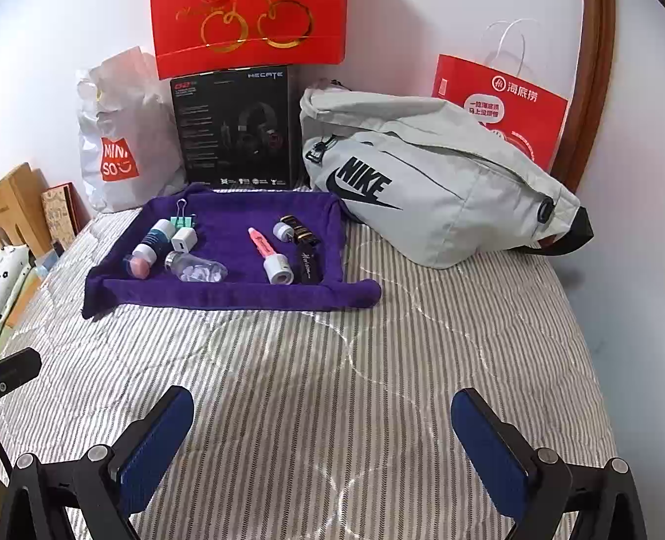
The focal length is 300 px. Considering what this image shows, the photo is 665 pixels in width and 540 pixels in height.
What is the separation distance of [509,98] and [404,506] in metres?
0.565

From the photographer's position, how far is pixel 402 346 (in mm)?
311

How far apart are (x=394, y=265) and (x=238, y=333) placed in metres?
0.220

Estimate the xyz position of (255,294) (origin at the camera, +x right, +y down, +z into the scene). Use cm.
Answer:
(-8.4, 2.6, 32.1)

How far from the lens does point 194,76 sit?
395 millimetres

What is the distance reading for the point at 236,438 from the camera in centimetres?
22.9

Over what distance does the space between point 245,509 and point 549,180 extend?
485mm

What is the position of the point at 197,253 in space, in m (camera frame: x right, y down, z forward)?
(-0.194, -0.028, 0.406)

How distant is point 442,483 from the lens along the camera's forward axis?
8.00 inches

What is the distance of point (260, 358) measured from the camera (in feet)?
0.970

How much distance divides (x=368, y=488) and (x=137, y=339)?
30.1 centimetres

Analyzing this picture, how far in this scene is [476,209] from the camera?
1.035 ft

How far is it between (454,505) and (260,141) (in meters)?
0.567

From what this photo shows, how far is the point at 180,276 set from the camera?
35.6cm

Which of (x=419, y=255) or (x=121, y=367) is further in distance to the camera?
(x=419, y=255)

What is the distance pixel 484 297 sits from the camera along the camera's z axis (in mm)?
370

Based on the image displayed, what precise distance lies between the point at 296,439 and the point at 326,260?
0.212 meters

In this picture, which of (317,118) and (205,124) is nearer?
(317,118)

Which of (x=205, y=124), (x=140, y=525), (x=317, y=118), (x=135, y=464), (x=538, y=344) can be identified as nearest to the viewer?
(x=135, y=464)

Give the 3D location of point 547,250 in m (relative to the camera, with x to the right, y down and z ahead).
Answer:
(0.355, -0.042, 0.410)

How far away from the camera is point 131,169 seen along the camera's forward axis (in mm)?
434

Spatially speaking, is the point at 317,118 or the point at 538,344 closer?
the point at 538,344

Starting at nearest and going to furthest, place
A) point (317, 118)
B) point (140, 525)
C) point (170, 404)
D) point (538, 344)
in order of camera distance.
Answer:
point (170, 404)
point (140, 525)
point (538, 344)
point (317, 118)
